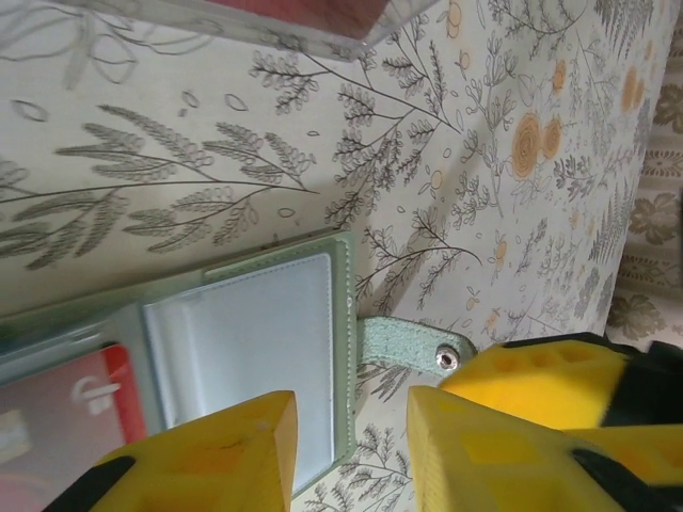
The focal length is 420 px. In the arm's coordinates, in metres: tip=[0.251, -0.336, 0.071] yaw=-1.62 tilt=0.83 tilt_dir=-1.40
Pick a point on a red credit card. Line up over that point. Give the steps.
Red credit card: at (75, 411)
Spot straight below the gripper: (237, 341)
Offset right in the image: about -0.045 m
Offset up in the image: about 0.002 m
Image right, in the arm's axes = (cos(yaw), sin(yaw)) = (cos(-1.62), sin(-1.62)) = (-0.049, -0.999)
Image up, in the arm's axes = (-sin(yaw), cos(yaw)) = (0.999, -0.049)
Move = offset right * image right + offset up * image up = -0.045 * (-0.049, -0.999) + 0.002 * (0.999, -0.049) = (0.004, 0.045) m
Goal = tip + move = (0.251, -0.336) + (0.004, 0.045) = (0.255, -0.291) m
Length of the move = sqrt(0.004^2 + 0.045^2) = 0.045 m
Lined up already (within 0.02 m)? 0.045 >= 0.02, so no
